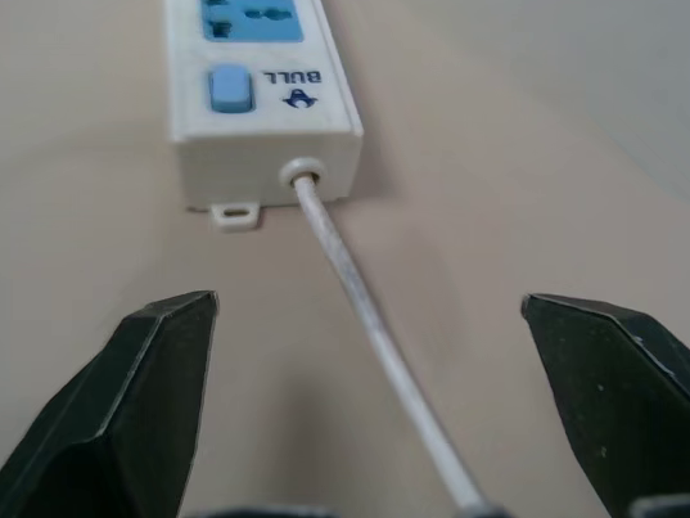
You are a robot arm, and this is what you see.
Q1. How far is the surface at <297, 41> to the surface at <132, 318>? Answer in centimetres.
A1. ~14.1 centimetres

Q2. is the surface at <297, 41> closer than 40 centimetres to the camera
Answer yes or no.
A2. Yes

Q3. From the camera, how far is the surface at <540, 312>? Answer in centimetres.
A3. ~9.9 centimetres

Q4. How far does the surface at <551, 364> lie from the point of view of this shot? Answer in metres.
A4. ~0.093 metres

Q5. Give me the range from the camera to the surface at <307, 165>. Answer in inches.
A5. ~6.7 inches

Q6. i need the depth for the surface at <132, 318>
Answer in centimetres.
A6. ~7.5 centimetres

